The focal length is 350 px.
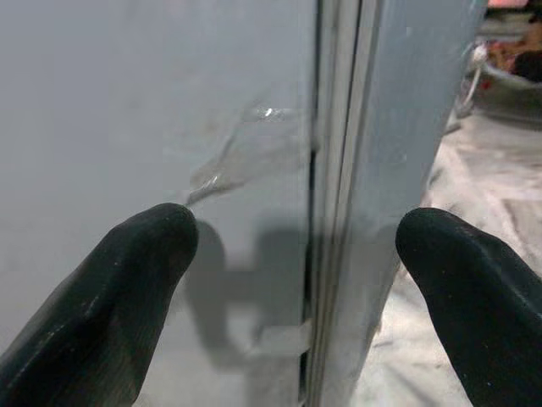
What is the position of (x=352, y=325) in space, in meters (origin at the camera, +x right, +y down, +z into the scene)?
(0.048, 0.073, 0.206)

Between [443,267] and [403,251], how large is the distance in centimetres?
1.8

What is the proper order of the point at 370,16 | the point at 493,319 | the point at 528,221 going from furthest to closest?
the point at 528,221 → the point at 370,16 → the point at 493,319

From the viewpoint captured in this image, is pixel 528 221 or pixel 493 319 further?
pixel 528 221

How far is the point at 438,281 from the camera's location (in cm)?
8.2

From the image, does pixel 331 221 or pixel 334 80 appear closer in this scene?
pixel 334 80

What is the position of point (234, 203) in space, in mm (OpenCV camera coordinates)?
(-15, 0, 132)

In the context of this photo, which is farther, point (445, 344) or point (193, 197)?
point (193, 197)

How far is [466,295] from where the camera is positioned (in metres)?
0.07

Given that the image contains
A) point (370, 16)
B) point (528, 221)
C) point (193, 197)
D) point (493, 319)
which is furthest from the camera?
point (528, 221)

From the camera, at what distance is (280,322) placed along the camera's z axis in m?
0.19

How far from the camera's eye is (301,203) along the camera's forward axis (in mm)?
129

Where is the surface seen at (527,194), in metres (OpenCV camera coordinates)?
(0.839, -0.030, 1.127)

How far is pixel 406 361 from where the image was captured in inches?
32.53

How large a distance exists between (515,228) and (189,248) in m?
1.19

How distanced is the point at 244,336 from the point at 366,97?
0.505 feet

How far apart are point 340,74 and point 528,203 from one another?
4.208 ft

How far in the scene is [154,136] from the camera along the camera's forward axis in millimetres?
118

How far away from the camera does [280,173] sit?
0.12 metres

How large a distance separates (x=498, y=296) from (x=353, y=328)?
15.8 cm

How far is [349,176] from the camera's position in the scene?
0.369ft

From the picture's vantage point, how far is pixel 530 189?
1.15 m
